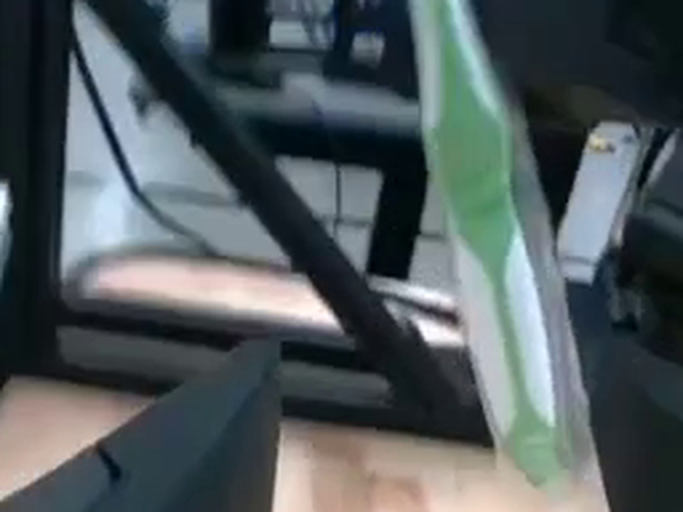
How much distance separates the camera from point (33, 249)?

43.1 cm

Guess how far point (38, 446) is from the lens.

41.4 cm

Depth of point (510, 326) from the viewer?

15.1 cm

Estimate how far from the lens point (132, 54) is.

39.2 cm

